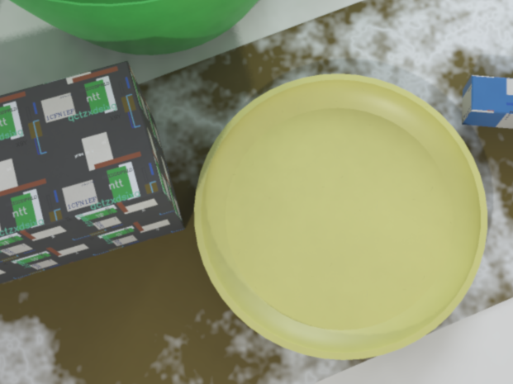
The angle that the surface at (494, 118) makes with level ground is 90 degrees.
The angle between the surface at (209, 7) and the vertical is 11 degrees.
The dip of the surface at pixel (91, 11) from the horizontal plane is 83 degrees.
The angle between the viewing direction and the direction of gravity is 15 degrees.
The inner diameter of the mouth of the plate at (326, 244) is 7 inches.
